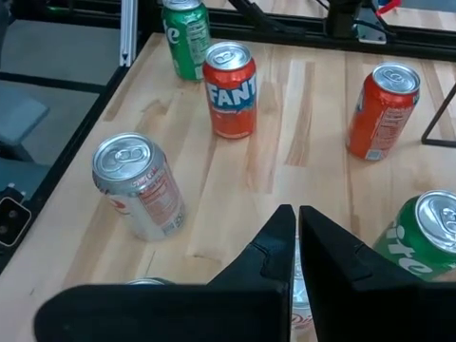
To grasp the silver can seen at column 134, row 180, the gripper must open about 6.1 cm.
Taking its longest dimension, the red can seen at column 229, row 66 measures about 12.4 cm.
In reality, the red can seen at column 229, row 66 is 6.0 cm wide.
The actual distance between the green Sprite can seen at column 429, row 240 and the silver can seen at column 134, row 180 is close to 24.6 cm.
